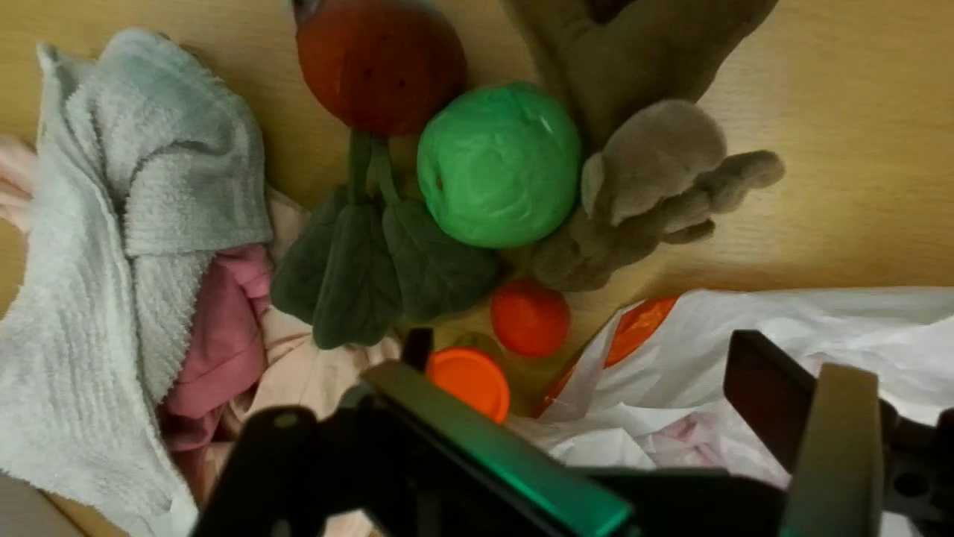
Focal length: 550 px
Operator: If I exchange the positions of the red leafy plush near (x=380, y=67) and the red ball near (x=530, y=319), which way does the red ball near (x=530, y=319) travel in this photo, left or right?
A) left B) right
Robot: A)
Operator: If the red leafy plush near (x=380, y=67) drifted to the left in the image, would it gain clearance from the red ball near (x=530, y=319)?
A) yes B) no
Robot: A)
Operator: Is the grey towel near (x=185, y=180)'s pixel x-coordinate greater than half the image width?
A) no B) yes
Robot: A)
Operator: If the grey towel near (x=185, y=180) were pushed to the left in the image, would it end up nearer the photo's centre?
A) no B) yes
Robot: A)
